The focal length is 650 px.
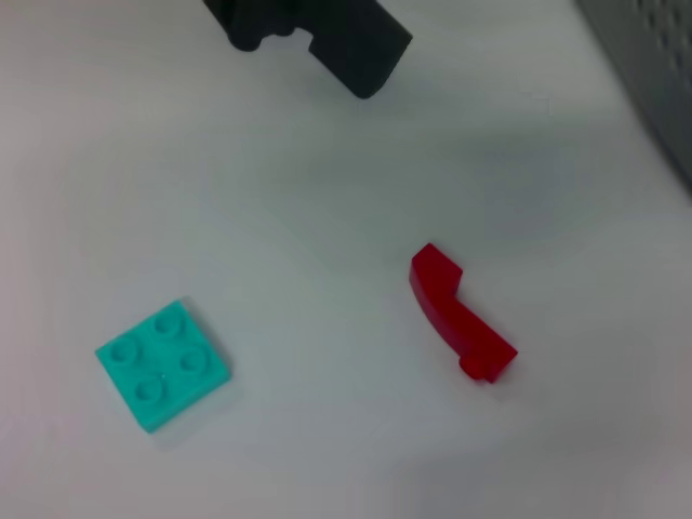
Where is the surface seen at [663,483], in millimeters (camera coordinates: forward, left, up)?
(199, -94, -67)

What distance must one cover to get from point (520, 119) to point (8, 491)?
222 mm

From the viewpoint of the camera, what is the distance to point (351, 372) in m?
0.216

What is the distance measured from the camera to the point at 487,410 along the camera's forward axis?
0.210 metres

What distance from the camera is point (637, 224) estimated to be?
0.241 meters

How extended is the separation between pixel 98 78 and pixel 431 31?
14.2cm

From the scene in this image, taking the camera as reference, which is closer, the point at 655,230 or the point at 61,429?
the point at 61,429

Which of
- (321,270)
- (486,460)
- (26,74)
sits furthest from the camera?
(26,74)

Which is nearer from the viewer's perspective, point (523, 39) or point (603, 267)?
point (603, 267)

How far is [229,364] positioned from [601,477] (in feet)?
0.398

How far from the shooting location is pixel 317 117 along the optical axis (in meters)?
0.265

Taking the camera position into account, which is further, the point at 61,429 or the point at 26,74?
the point at 26,74

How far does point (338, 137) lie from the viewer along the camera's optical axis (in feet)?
0.854

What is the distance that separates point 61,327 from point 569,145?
0.651ft

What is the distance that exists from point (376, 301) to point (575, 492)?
0.086 meters

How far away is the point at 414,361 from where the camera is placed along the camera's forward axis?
217 mm

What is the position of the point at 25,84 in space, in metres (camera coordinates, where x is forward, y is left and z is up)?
(0.274, 0.135, 0.074)

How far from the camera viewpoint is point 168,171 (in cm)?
25.3

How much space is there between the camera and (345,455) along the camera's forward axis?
20.3 cm

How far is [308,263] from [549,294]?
0.279 feet

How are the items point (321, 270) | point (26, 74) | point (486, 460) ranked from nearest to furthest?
point (486, 460)
point (321, 270)
point (26, 74)

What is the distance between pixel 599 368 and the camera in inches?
8.51

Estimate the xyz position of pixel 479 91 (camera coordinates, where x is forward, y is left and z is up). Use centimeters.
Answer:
(27.1, -5.2, 7.1)
